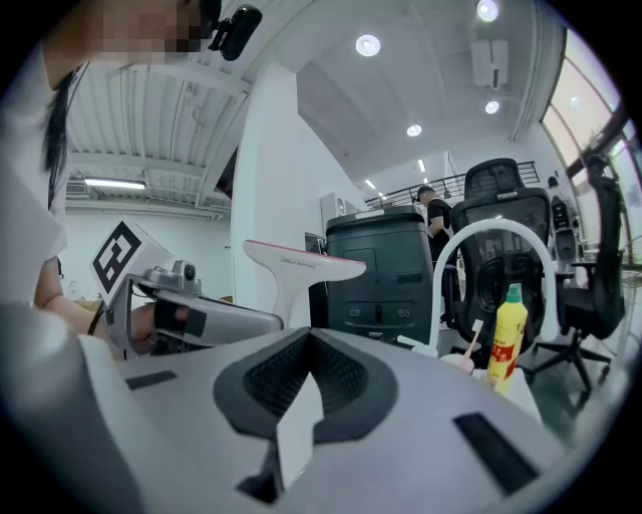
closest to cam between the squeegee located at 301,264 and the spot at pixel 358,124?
the squeegee located at 301,264

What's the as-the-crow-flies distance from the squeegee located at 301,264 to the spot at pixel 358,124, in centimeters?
around 526.6 cm

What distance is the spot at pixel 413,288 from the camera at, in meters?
around 0.577 m

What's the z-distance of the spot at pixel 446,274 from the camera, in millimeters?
around 720 mm

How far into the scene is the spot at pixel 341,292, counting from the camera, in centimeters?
around 73.3 cm

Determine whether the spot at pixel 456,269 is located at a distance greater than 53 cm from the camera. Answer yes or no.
yes

